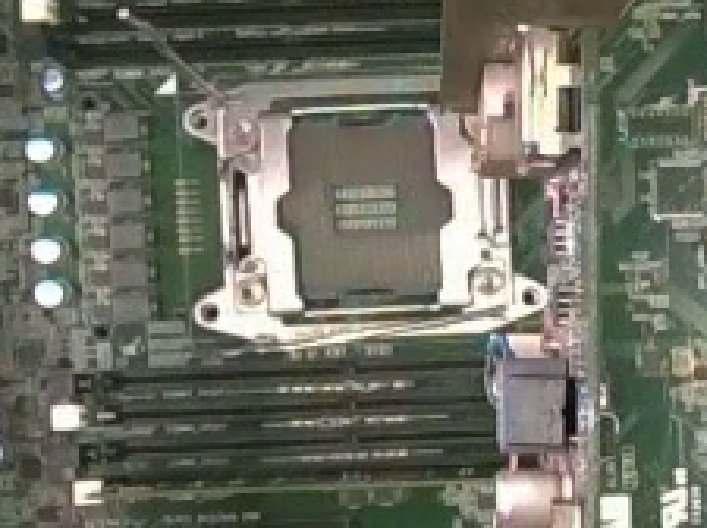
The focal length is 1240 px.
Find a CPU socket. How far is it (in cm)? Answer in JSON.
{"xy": [366, 231], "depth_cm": 35.9}
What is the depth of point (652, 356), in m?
0.366
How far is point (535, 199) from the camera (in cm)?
35.9
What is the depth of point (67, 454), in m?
0.361
